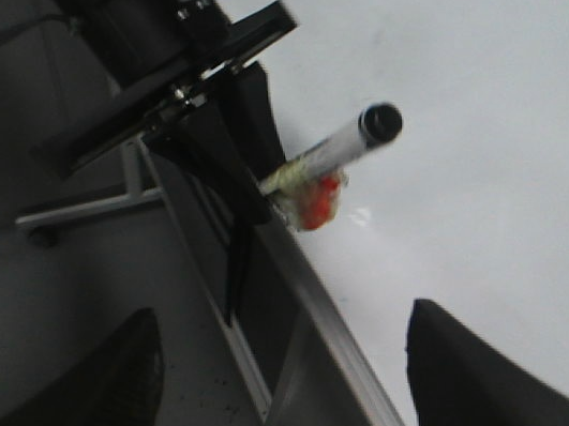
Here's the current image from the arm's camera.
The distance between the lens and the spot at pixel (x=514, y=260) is 29.8 cm.
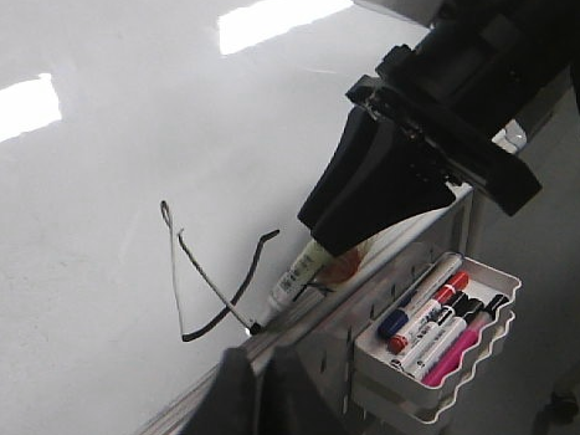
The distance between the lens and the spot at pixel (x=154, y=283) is 32.7 cm.
